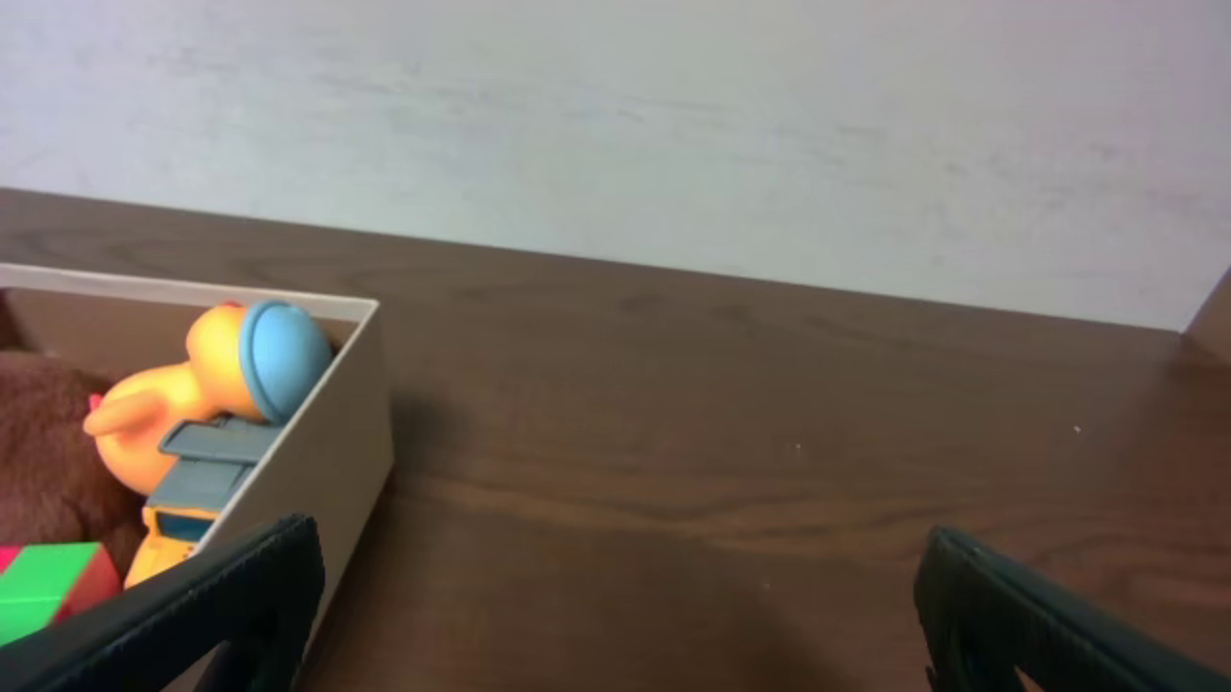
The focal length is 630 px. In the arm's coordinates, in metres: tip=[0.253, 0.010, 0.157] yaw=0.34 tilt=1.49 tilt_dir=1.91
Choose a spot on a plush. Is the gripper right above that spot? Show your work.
Plush: pixel (66, 502)
Going straight down, the gripper lands: below the image
Error right in the image ≈ -0.200 m
Error up in the image ≈ 0.105 m
Image right, in the arm's axes = (cos(yaw), sin(yaw)) = (cos(0.34), sin(0.34)) = (0.943, 0.333)
Image up, in the arm's axes = (-sin(yaw), cos(yaw)) = (-0.333, 0.943)
Move = error right × image right + error up × image up = -0.200 × (0.943, 0.333) + 0.105 × (-0.333, 0.943) = (-0.224, 0.032) m
New position = tip + move = (0.253, 0.010) + (-0.224, 0.032) = (0.029, 0.042) m
Length of the move = √((-0.224)² + 0.032²) = 0.226 m
Lined up (within 0.02 m)? 0.226 ≥ 0.02, so no
